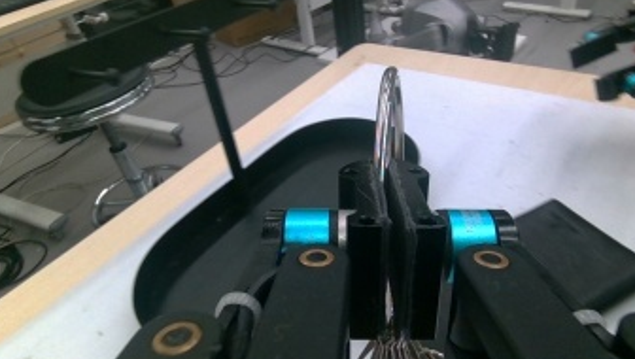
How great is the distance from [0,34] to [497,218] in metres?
1.389

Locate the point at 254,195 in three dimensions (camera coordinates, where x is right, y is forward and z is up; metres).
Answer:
(-0.063, 0.419, -0.016)

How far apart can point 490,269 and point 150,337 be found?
0.179 ft

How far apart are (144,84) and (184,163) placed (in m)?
0.616

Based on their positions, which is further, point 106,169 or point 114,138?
point 106,169

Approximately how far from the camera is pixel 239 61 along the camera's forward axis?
7.909 ft

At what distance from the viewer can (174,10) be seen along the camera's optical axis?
0.277m

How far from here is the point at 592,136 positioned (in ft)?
1.367

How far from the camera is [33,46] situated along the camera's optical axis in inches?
60.20

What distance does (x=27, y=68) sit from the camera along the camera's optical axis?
0.218 meters

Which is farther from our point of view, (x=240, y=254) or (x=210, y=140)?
(x=210, y=140)

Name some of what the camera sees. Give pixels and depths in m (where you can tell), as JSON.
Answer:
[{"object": "ring", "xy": [388, 114]}, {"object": "tray", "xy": [189, 248], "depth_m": 0.369}]

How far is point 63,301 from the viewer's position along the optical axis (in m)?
0.353

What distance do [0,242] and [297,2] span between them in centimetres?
166.3

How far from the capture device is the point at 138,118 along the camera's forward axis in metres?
1.847

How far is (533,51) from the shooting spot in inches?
79.42

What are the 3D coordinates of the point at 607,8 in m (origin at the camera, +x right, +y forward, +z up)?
(1.690, 2.292, 0.998)

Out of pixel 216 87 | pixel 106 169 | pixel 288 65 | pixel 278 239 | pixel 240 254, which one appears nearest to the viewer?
pixel 278 239
